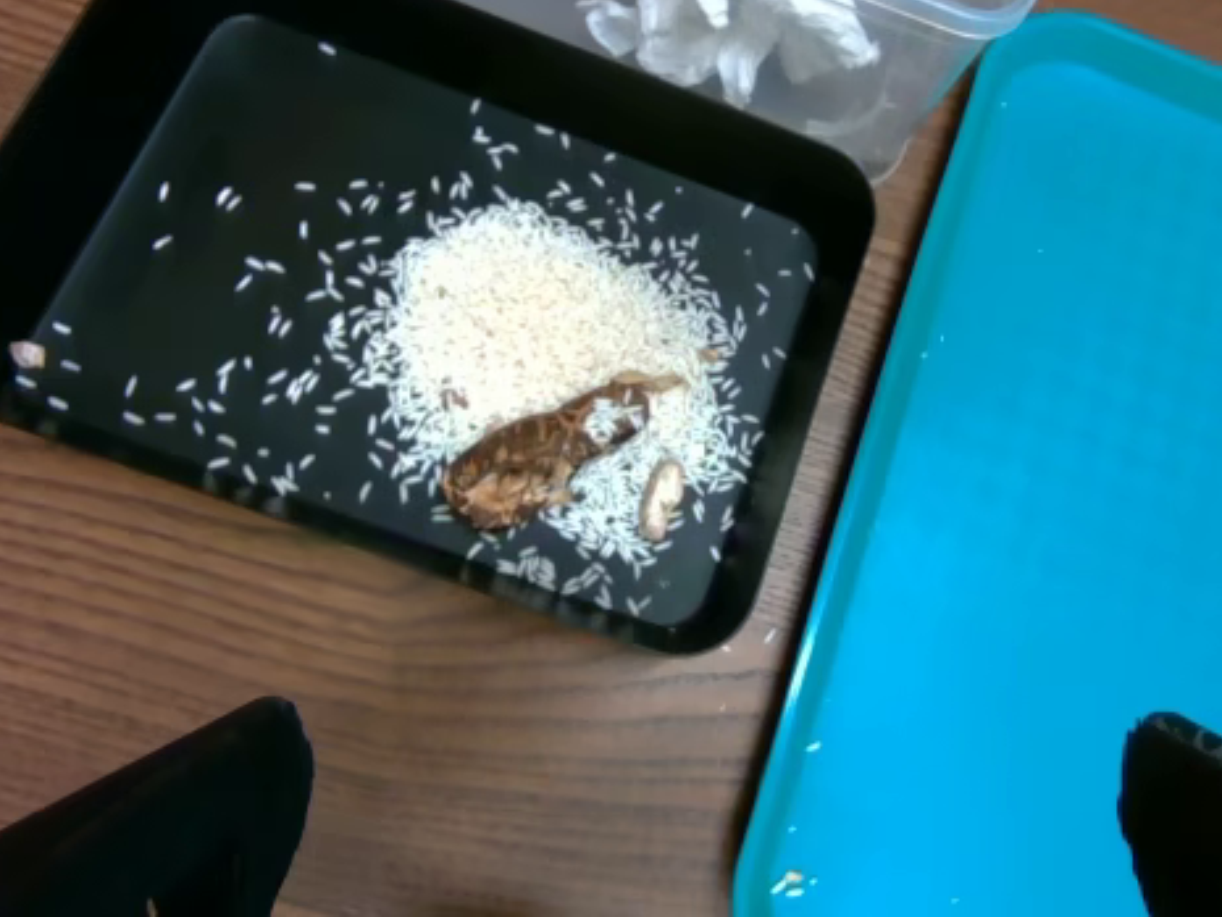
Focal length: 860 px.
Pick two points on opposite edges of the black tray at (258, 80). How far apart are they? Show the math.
Actual span ≈ 26.9 cm
Edge pixels: (9, 134), (807, 415)
Apparent span = √((807 − 9)² + (415 − 134)²) = 846 px
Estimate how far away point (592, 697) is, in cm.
29.0
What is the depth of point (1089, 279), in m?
0.354
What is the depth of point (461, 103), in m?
0.326
